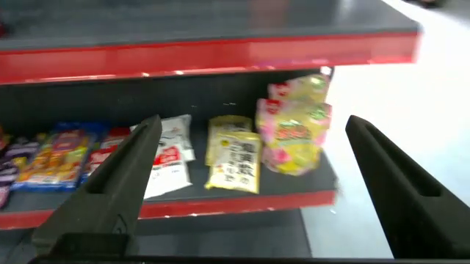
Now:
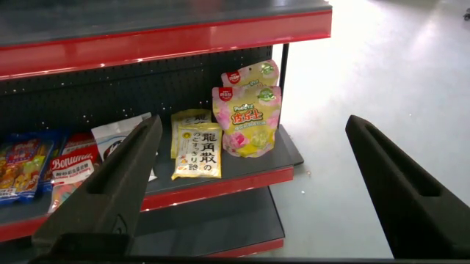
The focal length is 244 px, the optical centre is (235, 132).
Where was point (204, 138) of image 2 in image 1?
[243, 149]
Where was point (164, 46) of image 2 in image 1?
[227, 59]
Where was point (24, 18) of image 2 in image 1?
[88, 18]
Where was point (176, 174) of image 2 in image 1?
[210, 183]
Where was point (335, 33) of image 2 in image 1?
hidden
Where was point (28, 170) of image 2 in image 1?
[70, 160]
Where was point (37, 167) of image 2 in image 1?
[79, 158]
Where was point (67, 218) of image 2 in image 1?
on the gripper
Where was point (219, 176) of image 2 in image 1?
[255, 191]
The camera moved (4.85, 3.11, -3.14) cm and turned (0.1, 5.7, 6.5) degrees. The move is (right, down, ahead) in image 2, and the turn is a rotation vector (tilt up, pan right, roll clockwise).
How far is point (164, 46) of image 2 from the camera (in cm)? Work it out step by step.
Same point in image 1: (227, 59)
Lens distortion: small
With the camera's turn undone = (227, 59) rotated by (-0.1, -5.7, -6.5) degrees = (194, 62)
Disparity in x = 194 − 164 = 30 px
Pixels from centre = 194 − 235 = -41 px
Depth = (focal length × move right − pixels from centre × move ahead) / disparity = (244 × 4.85 − (-41) × (-3.14)) / 30 = (1183.4 − 128.74) / 30 = 1054.66 / 30 = 35.2 cm
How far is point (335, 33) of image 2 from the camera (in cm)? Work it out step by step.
Same point in image 1: hidden, so can't triangulate
Depth by eye ≈ 221.9 cm
